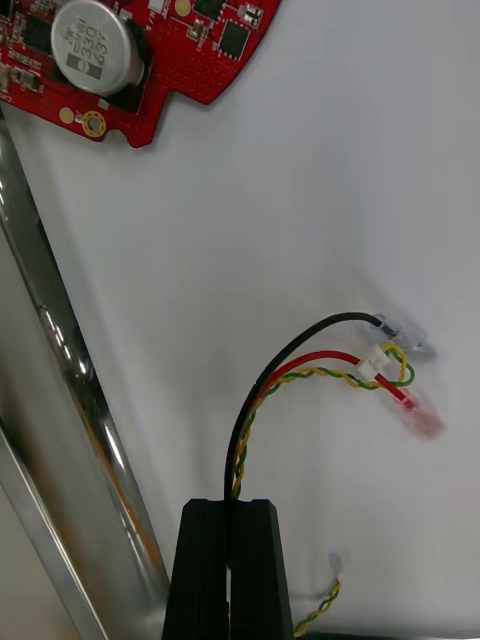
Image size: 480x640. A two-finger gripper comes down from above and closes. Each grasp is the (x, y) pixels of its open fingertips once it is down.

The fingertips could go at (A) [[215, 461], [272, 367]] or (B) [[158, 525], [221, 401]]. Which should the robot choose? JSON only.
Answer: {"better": "A", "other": "slips"}

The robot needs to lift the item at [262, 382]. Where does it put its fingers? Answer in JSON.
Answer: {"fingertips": [[213, 487], [283, 335]]}

